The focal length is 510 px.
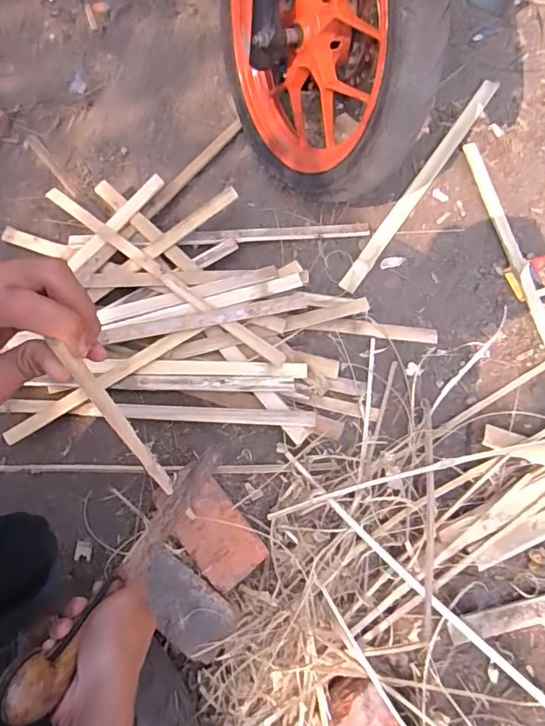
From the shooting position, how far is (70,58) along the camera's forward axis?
1.040 meters

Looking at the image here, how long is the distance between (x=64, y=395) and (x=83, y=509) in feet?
0.587

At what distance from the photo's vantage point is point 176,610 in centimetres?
67.7

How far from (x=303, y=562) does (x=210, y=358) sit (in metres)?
0.337

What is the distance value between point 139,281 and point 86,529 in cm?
39.3

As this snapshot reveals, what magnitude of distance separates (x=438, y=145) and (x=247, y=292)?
49.6 centimetres

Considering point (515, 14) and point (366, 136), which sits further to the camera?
point (515, 14)

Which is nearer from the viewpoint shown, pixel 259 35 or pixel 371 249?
pixel 259 35

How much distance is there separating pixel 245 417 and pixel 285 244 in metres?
0.331

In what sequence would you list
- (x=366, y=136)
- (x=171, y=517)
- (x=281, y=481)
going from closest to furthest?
(x=171, y=517) → (x=366, y=136) → (x=281, y=481)

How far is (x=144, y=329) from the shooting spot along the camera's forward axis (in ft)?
2.592

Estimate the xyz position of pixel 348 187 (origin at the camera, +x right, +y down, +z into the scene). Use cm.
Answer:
(11.5, -26.5, 76.5)

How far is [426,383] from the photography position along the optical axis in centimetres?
82.8

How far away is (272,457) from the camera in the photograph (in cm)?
79.3

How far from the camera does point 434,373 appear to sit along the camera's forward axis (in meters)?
0.830

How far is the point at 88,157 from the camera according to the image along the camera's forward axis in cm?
96.4

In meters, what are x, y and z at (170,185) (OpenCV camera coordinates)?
(-0.181, -0.314, 0.902)

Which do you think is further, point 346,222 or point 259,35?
point 346,222

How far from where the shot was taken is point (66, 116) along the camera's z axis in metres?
1.000

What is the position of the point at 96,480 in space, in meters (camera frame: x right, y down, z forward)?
(-0.269, 0.180, 0.780)

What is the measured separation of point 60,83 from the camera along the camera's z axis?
3.322ft

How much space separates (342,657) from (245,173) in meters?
0.820

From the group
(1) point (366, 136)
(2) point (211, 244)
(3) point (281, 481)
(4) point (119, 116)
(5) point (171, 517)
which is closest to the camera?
(5) point (171, 517)
